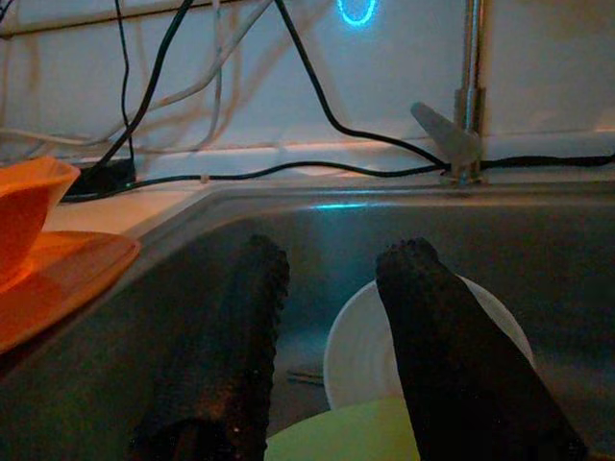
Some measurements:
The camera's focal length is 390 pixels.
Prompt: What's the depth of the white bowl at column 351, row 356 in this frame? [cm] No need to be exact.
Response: 34 centimetres.

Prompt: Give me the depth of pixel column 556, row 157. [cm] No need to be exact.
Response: 39 centimetres.

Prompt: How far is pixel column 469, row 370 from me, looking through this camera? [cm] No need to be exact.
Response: 6 centimetres.

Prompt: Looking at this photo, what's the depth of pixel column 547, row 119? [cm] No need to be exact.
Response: 39 centimetres.

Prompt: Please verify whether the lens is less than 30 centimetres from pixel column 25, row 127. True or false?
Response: False.

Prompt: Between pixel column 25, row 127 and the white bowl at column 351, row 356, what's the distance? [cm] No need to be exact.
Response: 54 centimetres.

